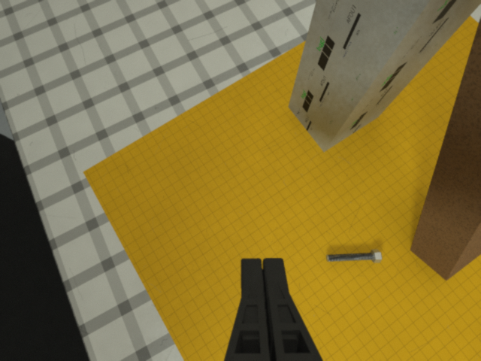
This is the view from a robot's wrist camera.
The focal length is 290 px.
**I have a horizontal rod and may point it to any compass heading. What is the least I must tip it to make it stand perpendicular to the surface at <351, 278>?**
90°.

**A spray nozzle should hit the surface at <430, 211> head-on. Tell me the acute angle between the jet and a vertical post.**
90°.

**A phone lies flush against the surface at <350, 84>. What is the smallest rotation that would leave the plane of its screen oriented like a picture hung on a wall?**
0°.

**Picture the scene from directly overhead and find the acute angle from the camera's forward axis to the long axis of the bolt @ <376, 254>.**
88°.

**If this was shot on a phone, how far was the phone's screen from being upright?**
74°.

